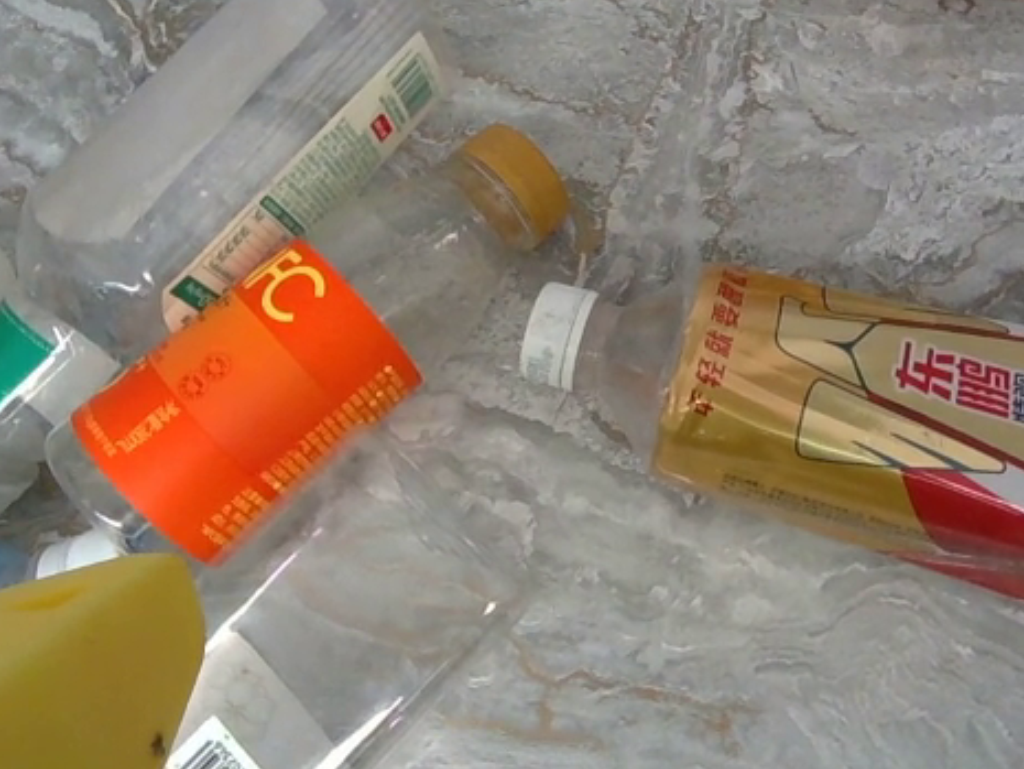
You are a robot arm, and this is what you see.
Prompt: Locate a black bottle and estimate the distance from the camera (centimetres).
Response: I can't spot any black bottle.

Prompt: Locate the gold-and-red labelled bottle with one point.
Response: x=919, y=417

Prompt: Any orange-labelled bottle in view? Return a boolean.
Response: true

